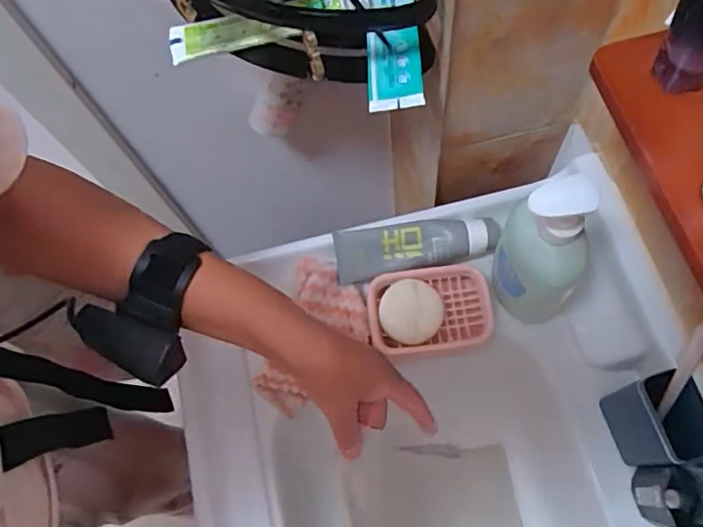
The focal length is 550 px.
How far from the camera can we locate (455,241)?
0.566 meters

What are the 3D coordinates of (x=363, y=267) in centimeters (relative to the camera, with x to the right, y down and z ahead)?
(1.4, 0.3, 57.0)

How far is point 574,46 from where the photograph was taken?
476 mm

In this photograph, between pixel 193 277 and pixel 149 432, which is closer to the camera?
pixel 193 277

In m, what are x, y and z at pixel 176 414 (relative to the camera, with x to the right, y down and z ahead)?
(-0.232, 0.202, 0.785)

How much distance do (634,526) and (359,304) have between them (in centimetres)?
33.5

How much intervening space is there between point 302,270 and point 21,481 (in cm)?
27.9

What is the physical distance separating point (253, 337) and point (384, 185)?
580 mm

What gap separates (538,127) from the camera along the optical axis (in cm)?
58.2

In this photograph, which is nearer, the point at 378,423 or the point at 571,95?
the point at 378,423

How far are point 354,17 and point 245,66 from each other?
0.396 metres

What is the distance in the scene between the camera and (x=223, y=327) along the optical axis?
15.39 inches

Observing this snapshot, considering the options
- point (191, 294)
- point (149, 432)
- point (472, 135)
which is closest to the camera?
point (191, 294)

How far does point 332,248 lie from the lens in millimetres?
574

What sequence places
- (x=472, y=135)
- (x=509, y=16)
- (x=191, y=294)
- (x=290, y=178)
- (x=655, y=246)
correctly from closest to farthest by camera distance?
(x=191, y=294), (x=509, y=16), (x=655, y=246), (x=472, y=135), (x=290, y=178)

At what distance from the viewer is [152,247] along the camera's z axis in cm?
38.8

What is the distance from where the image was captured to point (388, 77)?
0.445m

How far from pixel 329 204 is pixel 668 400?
0.641 m

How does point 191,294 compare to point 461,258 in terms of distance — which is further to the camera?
point 461,258

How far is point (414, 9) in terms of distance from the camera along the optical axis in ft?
1.263

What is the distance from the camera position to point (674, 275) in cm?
49.4

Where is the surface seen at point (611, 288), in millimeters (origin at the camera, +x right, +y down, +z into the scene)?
(268, 26, 541)

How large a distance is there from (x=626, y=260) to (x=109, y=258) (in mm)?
461
